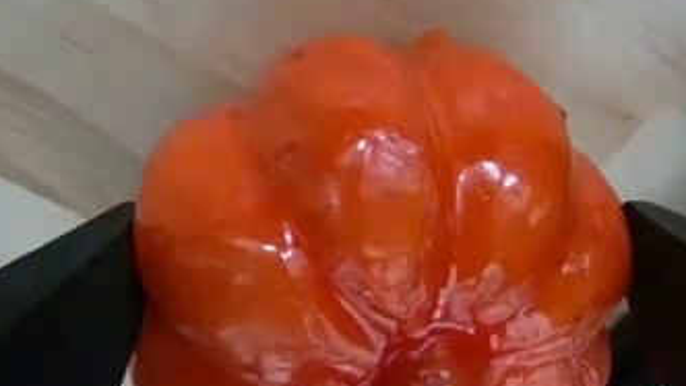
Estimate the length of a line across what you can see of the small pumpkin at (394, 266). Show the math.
Physical span ≈ 6.7 cm
Edges: (139, 266), (629, 266)
Apparent span = 629 - 139 = 490 px
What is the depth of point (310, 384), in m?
0.085
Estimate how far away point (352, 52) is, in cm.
9.2
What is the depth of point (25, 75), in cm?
11.7
